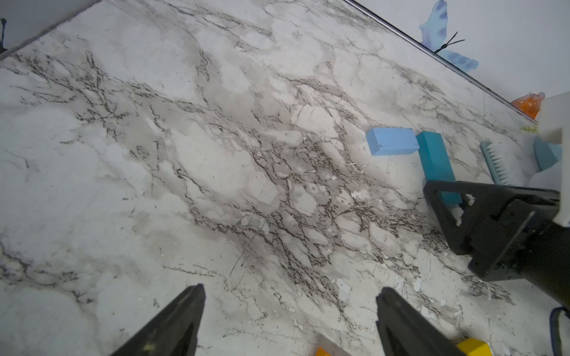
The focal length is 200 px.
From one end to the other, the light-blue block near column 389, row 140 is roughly 0.063 m.
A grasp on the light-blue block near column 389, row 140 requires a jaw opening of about 0.031 m.
